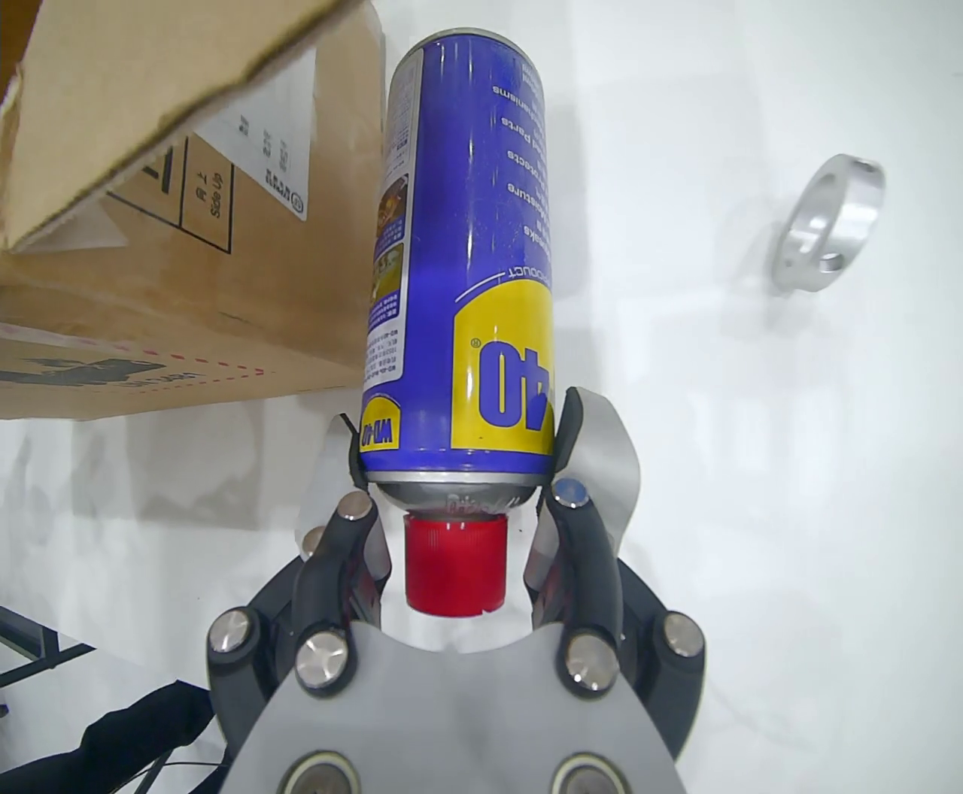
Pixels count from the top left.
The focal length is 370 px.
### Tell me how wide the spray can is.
2.1 inches

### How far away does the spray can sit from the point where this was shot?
4.0 inches

